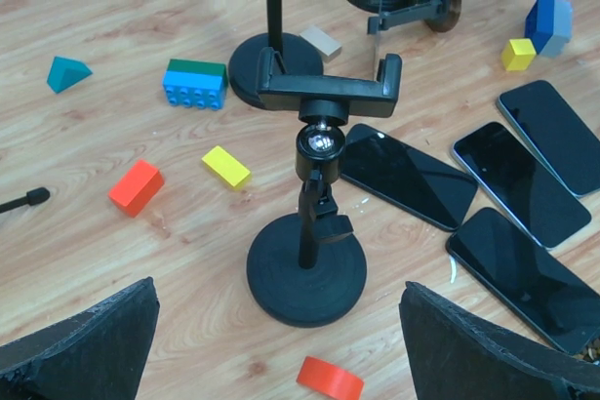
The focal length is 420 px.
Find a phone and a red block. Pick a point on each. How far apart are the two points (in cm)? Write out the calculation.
Phone: at (563, 143), depth: about 45.4 cm
Red block: at (139, 185), depth: about 41.1 cm
Gap in the image plane: about 44.8 cm
Depth gap = 45.4 - 41.1 = 4.3 cm
Distance = sqrt(gap in the image plane^2 + depth gap^2) = sqrt(44.8^2 + 4.3^2) = 45.0 cm
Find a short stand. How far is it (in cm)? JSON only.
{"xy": [301, 58], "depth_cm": 49.1}
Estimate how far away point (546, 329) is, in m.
0.37
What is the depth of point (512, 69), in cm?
50.7
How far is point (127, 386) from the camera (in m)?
0.12
